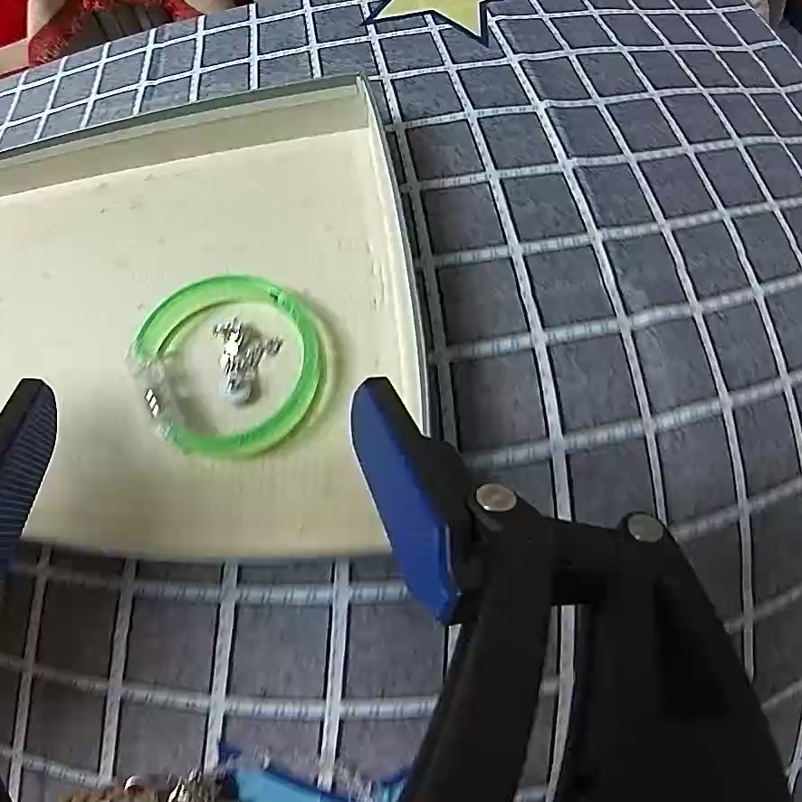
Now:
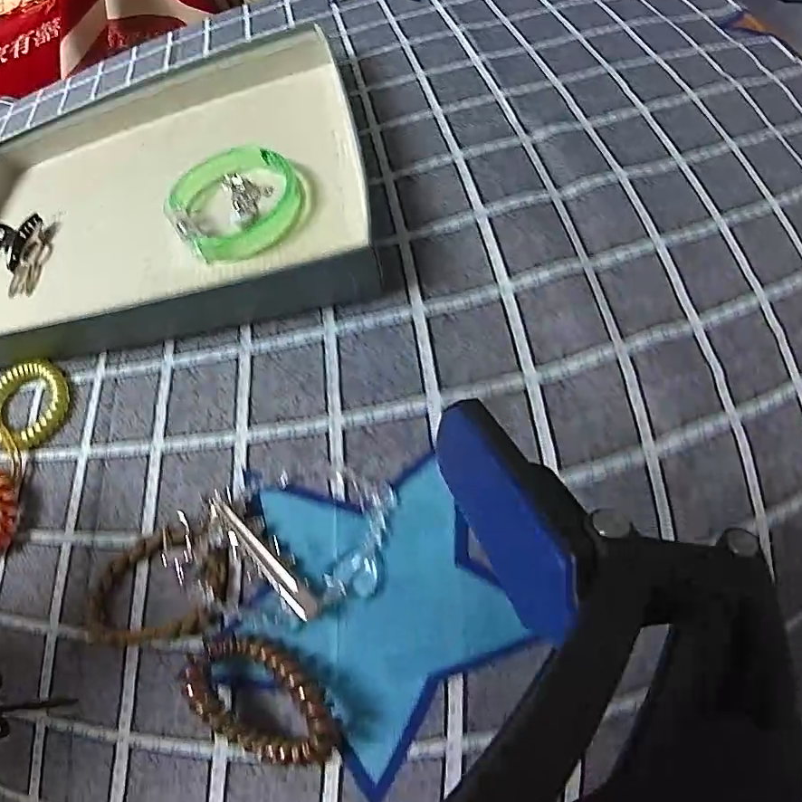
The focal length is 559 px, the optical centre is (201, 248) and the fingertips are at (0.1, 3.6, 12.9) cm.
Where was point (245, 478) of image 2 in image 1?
[220, 752]
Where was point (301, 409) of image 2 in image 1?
[293, 688]
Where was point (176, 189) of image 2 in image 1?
[147, 327]
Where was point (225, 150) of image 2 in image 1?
[220, 272]
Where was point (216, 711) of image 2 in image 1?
out of view
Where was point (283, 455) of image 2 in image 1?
[267, 736]
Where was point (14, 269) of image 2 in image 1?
out of view
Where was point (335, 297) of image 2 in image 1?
[354, 546]
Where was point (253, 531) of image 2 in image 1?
out of view
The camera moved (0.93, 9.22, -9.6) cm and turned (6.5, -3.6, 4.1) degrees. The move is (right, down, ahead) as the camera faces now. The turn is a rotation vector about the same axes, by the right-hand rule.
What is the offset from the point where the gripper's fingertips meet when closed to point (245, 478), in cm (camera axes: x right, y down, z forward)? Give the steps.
Same point in image 1: (220, 752)
Lens distortion: too large to triangulate
Depth: about 20.5 cm
Right of the camera: about 1.7 cm
Down from the camera: about 9.0 cm
Offset = (right, down, depth) - fingertips = (1.7, 9.0, 20.5) - (0.1, 3.6, 12.9) = (1.6, 5.4, 7.6) cm
If I closed now, would that point be between the fingertips? no
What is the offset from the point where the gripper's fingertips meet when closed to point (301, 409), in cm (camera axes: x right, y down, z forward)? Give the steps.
Same point in image 1: (293, 688)
Lens distortion: too large to triangulate
Depth: about 21.6 cm
Right of the camera: about 4.1 cm
Down from the camera: about 6.5 cm
Offset = (right, down, depth) - fingertips = (4.1, 6.5, 21.6) - (0.1, 3.6, 12.9) = (4.0, 2.9, 8.7) cm
If I closed now, would that point be between the fingertips? no
